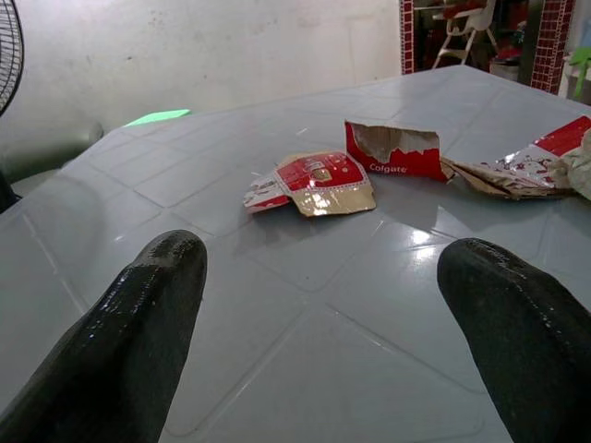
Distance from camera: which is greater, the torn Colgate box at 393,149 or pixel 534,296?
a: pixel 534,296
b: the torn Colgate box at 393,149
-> b
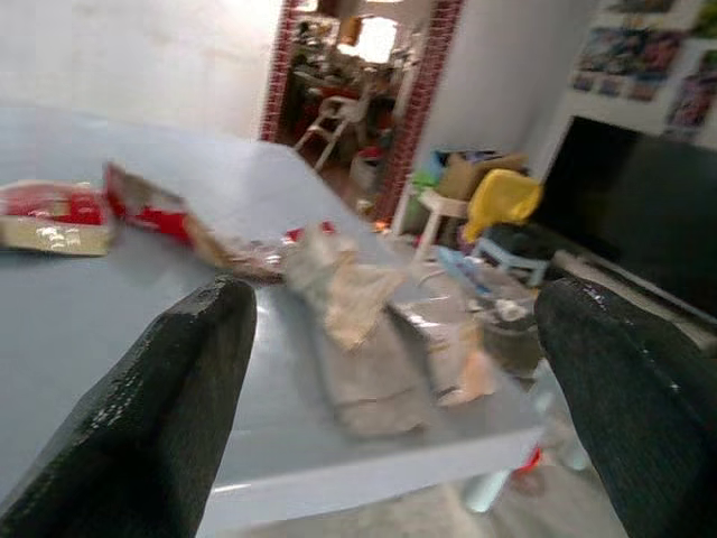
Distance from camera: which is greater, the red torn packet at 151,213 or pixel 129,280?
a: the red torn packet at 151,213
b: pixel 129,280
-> a
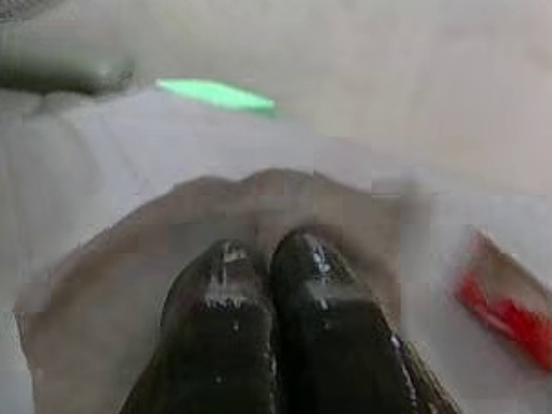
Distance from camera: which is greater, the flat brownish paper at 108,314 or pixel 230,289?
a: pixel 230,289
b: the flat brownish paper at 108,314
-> b
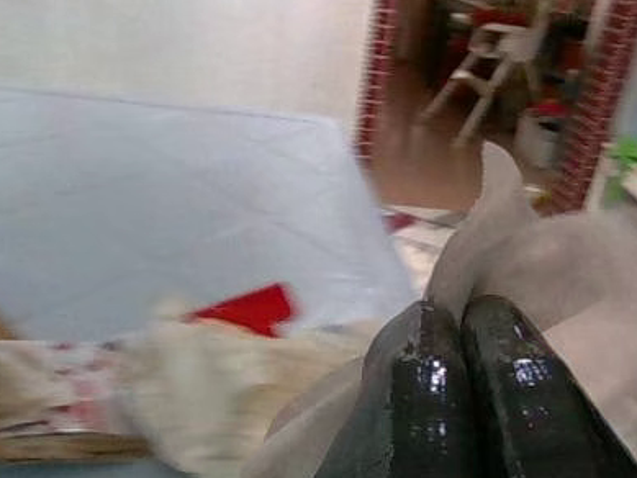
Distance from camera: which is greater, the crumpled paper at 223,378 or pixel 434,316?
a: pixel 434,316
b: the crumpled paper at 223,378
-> b
